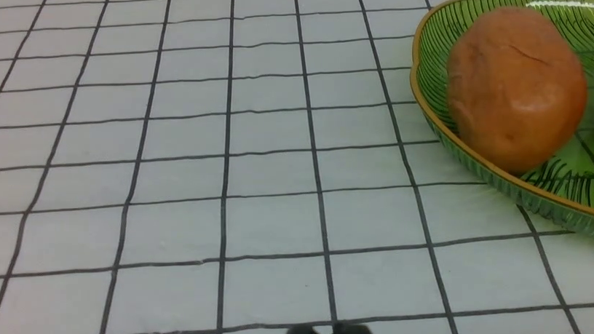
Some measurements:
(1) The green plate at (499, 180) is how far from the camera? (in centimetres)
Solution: 29.5 centimetres
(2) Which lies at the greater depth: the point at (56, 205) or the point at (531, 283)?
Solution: the point at (56, 205)
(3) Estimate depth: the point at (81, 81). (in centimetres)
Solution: 42.9 centimetres
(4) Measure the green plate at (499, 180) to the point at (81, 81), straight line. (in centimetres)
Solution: 27.1 centimetres
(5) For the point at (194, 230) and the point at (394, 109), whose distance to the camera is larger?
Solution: the point at (394, 109)
